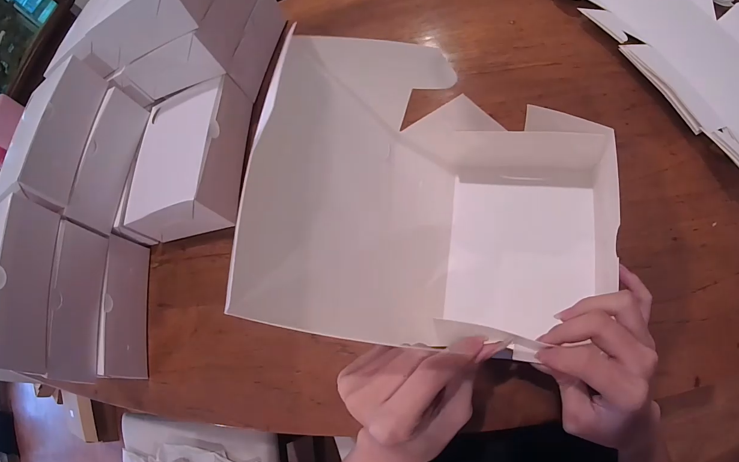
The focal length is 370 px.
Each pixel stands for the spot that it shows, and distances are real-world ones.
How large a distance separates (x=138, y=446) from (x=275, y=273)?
0.832m

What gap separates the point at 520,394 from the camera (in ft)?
0.812

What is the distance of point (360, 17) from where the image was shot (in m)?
0.436

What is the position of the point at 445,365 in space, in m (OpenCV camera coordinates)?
(0.038, 0.068, 0.177)

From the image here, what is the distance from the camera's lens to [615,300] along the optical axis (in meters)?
0.179

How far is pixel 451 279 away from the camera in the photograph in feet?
0.967

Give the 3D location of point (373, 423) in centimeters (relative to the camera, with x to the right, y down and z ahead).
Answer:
(0.1, 9.9, 17.5)

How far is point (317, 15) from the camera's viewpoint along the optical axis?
46.1 cm

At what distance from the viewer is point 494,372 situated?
0.257 metres

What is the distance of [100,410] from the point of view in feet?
3.575

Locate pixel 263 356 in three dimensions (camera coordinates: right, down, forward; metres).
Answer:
(-0.101, 0.115, 0.324)

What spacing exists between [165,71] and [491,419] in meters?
0.481

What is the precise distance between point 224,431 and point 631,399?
0.686 meters

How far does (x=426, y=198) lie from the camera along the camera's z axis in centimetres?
29.5

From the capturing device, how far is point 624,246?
255 millimetres
